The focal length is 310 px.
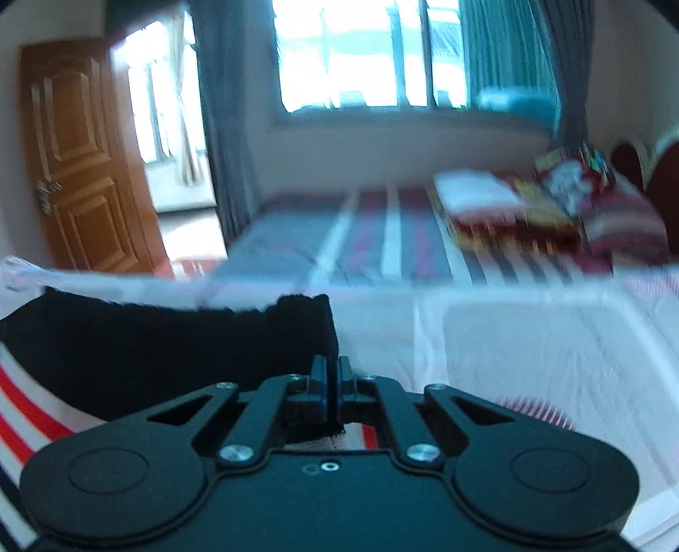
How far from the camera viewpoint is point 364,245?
1055 millimetres

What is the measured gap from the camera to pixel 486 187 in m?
1.111

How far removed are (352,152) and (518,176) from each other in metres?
0.871

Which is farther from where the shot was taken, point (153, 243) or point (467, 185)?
point (153, 243)

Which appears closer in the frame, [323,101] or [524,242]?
[524,242]

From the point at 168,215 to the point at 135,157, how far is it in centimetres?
160.4

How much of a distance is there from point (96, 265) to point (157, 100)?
7.880 feet

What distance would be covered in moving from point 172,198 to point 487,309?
380.1 centimetres

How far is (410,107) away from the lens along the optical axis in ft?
4.681

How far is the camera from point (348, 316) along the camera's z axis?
27.9 cm

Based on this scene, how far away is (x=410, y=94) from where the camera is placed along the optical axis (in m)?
1.448

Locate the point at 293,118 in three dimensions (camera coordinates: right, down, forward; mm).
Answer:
(-208, -913, 1499)

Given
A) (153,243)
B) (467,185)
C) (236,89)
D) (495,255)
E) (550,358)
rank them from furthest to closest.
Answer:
(153,243) > (236,89) > (467,185) > (495,255) > (550,358)

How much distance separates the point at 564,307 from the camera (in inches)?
9.90

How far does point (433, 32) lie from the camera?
47.35 inches

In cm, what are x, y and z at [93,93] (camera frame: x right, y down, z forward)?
(-151.0, -124.6, 127.6)

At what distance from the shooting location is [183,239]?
265.3 centimetres

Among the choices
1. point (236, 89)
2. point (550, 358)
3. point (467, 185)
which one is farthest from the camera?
point (236, 89)

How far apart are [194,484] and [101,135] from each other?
2265 millimetres

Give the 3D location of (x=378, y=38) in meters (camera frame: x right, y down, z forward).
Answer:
(0.245, -1.354, 1.300)

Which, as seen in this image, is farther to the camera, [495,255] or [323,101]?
[323,101]

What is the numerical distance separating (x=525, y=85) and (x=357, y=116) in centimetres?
189.8

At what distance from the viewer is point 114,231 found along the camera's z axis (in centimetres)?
169.7
